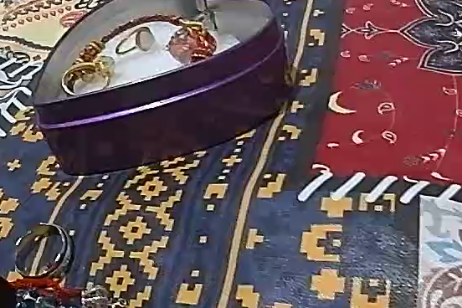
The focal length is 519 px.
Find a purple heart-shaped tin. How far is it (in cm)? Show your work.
Position in the image: (170, 116)
Opposite edges: (32, 103), (286, 41)
Apparent size = sqrt((286 - 32)**2 + (103 - 41)**2) = 261 px
Real size ~ 9.9 cm
Depth = focal length * real size / apparent size = 519 * 9.9 / 261 = 19.7 cm
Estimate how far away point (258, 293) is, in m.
0.142
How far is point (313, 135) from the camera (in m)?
0.180
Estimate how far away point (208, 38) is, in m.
0.193
